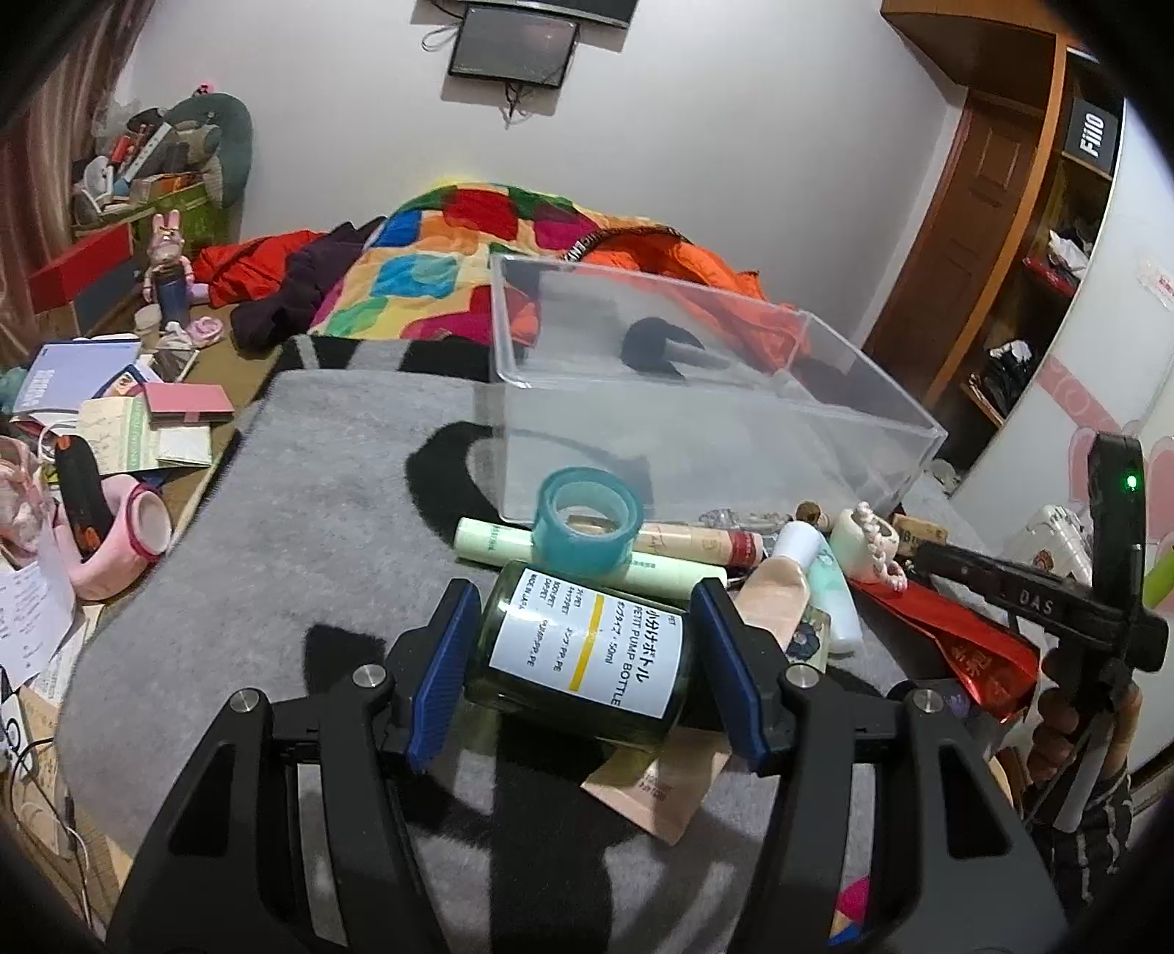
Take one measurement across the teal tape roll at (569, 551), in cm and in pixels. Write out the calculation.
Real size: about 3.5 cm
Edge pixels: (536, 515), (638, 530)
Apparent size = sqrt((638 - 536)^2 + (530 - 515)^2) = 103 px
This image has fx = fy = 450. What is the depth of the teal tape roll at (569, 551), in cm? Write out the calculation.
Depth = focal length * real size / apparent size = 450 * 3.5 / 103 = 15.3 cm
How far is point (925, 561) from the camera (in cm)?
21.0
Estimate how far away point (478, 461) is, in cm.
21.4
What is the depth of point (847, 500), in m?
0.236
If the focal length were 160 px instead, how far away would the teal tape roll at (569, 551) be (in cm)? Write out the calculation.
Depth = focal length * real size / apparent size = 160 * 3.5 / 103 = 5.4 cm
